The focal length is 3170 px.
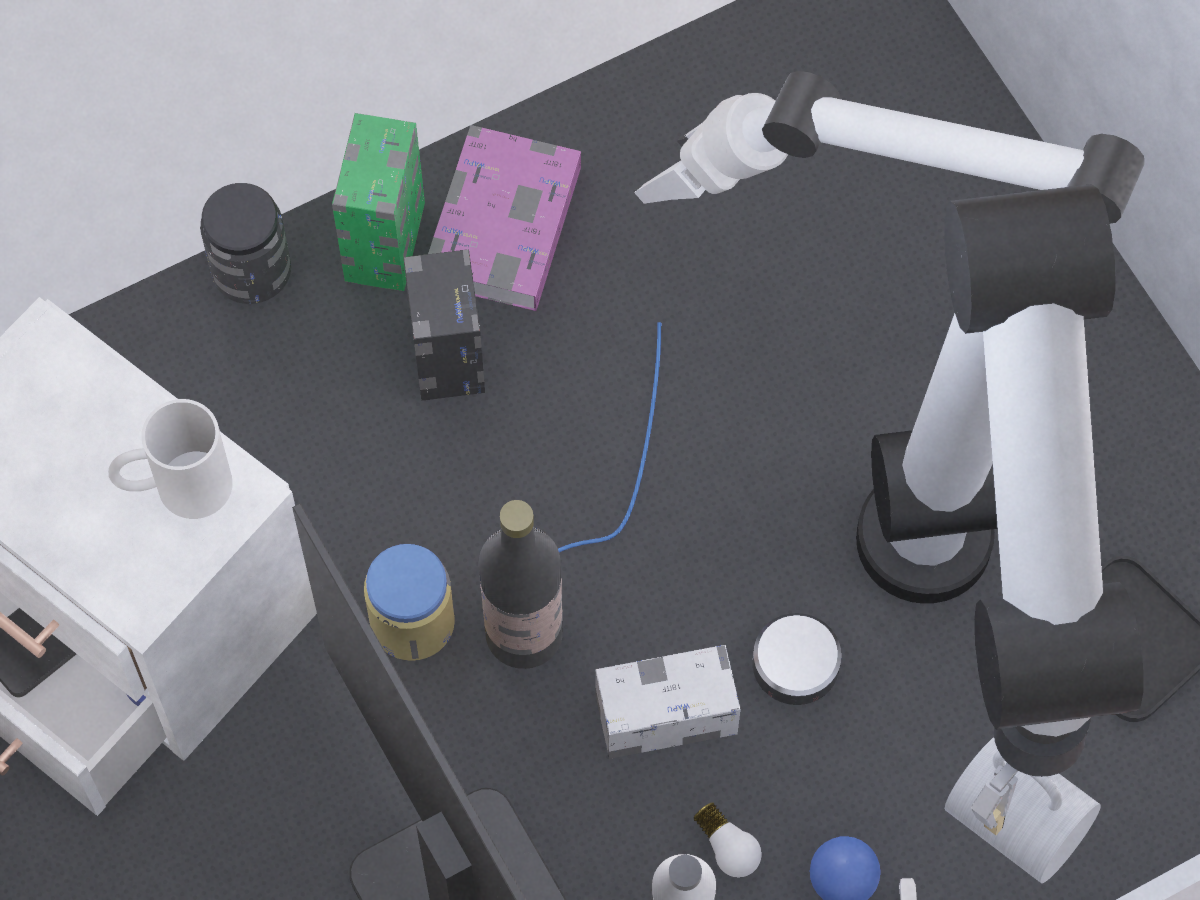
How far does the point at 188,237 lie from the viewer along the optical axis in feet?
13.85

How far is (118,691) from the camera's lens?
3069 millimetres

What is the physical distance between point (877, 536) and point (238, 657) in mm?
634

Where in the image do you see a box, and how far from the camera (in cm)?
(378, 201), 311.0 cm

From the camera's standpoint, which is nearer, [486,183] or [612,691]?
[612,691]

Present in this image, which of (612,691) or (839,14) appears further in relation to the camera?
(839,14)

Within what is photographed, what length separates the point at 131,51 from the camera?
4336 mm

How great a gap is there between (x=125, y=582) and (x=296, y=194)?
1.51m

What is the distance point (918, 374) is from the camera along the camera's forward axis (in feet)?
10.57

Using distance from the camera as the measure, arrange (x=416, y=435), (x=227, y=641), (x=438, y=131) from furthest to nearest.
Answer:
(x=438, y=131)
(x=416, y=435)
(x=227, y=641)

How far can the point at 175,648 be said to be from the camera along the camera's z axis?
2.84 metres

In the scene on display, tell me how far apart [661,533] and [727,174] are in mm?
373

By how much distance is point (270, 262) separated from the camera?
10.456 ft

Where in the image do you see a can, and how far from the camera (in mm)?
(796,659), 3063 mm

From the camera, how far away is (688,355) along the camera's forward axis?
323.1cm

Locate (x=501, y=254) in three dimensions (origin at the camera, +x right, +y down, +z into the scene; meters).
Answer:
(-0.100, -0.199, 3.239)

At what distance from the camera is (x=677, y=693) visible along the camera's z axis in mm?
3008

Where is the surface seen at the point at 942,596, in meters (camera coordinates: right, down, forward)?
(0.335, 0.143, 3.106)

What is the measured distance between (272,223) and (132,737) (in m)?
0.54
